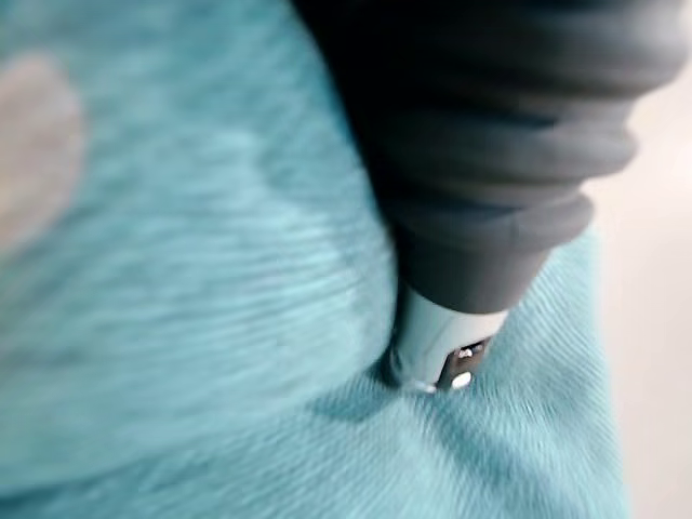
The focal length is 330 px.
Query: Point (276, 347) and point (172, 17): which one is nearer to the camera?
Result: Point (172, 17) is nearer the lens.
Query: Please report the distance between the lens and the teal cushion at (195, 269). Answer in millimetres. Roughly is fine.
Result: Around 73 mm.
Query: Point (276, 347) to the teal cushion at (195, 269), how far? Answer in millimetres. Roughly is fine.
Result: Approximately 29 mm.
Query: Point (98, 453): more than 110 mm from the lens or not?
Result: No
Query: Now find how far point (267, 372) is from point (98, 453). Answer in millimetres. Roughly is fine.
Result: 38 mm or so.
